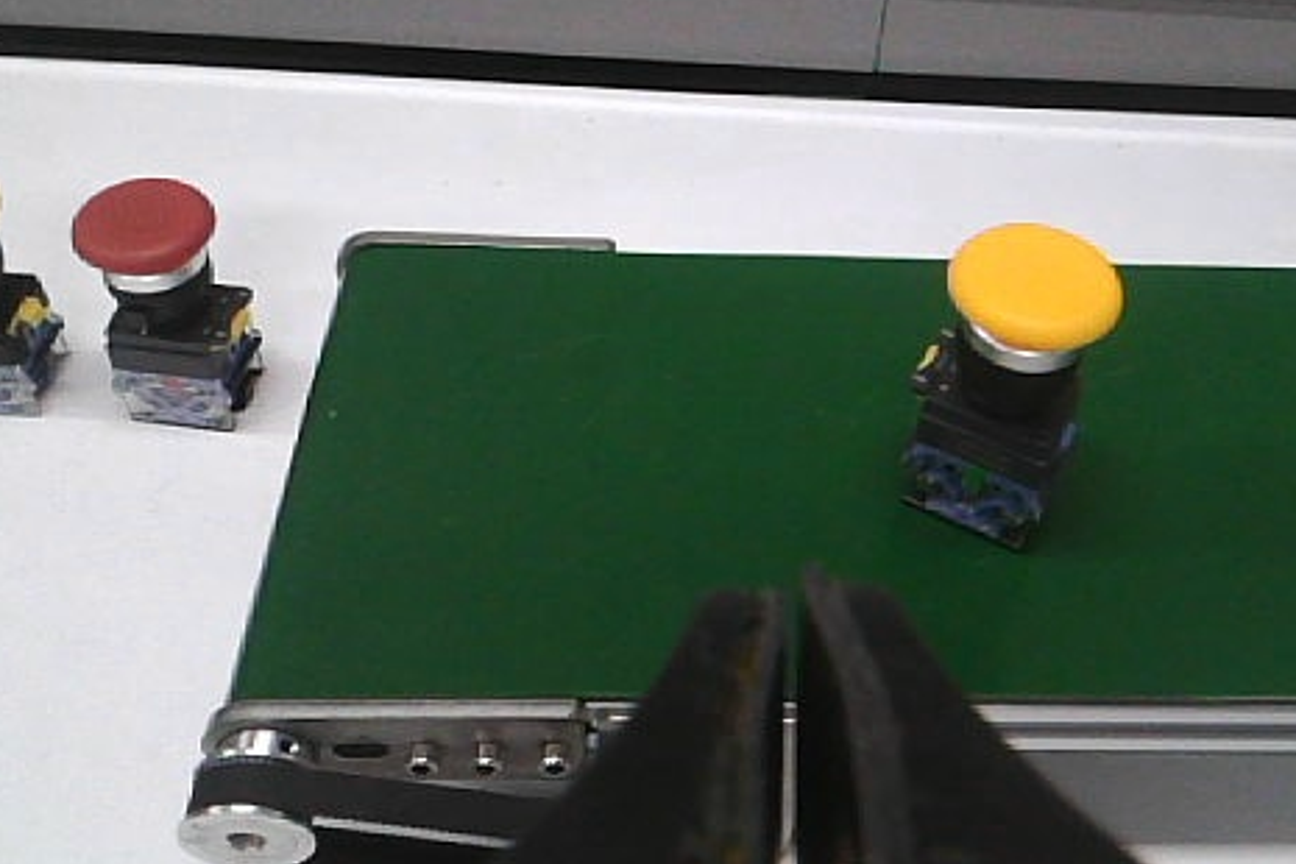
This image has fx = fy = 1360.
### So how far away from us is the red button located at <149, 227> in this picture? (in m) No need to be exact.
0.39 m from the camera.

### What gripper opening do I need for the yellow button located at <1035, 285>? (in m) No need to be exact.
Roughly 0.04 m.

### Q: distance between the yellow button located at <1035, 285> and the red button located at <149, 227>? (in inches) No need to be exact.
Roughly 10 in in a straight line.

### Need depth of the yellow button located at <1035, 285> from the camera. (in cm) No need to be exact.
Around 30 cm.

